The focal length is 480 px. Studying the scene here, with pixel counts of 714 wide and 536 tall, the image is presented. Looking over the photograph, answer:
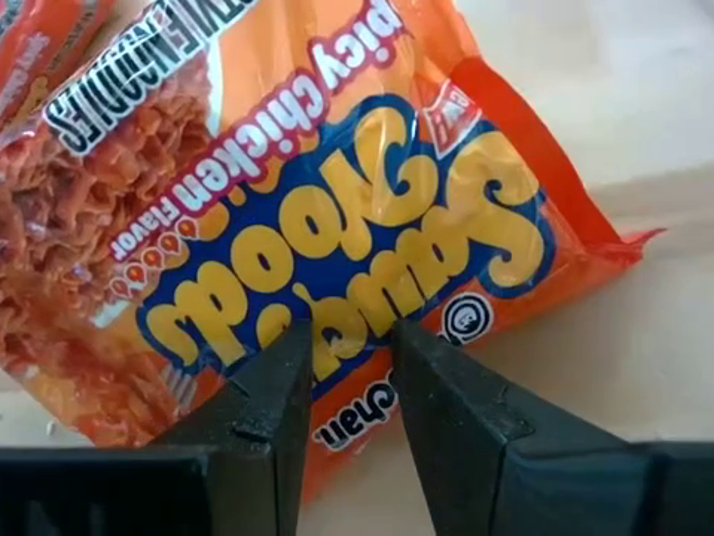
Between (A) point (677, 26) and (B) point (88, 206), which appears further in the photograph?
(A) point (677, 26)

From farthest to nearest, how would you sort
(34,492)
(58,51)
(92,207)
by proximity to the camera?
(58,51) → (92,207) → (34,492)

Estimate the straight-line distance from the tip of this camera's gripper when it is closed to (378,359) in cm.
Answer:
0.5

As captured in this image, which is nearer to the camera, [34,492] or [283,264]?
[34,492]

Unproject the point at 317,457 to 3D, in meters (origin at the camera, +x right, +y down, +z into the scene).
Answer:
(-0.009, 0.043, 0.110)

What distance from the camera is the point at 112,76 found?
0.095m

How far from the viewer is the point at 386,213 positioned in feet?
0.324

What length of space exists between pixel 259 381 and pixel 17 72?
0.614ft

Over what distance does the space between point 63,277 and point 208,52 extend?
0.189ft

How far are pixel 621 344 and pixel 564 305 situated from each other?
0.048 ft

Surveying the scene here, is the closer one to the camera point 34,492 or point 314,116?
point 34,492

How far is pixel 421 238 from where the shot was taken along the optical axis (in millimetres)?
101

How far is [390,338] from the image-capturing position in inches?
4.17

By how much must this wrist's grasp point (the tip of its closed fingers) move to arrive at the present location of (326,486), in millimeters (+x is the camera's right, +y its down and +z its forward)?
(-10, 41, 21)

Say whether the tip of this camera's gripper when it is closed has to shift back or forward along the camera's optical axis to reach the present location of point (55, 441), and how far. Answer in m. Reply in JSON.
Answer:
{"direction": "forward", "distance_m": 0.048}

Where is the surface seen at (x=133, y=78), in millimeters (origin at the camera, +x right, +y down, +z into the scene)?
(-46, -39, 95)

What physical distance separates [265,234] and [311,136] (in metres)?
0.022

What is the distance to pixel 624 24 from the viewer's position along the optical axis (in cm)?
12.8

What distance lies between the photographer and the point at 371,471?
0.419ft

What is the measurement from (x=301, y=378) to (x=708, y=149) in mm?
108

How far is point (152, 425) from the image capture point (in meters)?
0.110

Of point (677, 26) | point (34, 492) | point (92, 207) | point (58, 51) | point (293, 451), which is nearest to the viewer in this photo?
point (34, 492)

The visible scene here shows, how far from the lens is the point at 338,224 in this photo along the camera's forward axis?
0.099m

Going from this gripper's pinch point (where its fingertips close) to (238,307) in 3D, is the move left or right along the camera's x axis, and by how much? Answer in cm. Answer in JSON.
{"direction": "left", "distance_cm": 2.7}

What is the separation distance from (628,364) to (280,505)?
0.088 meters

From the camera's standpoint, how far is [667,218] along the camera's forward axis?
0.118 meters

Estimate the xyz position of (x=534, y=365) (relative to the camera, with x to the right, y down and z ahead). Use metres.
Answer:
(0.043, 0.024, 0.120)
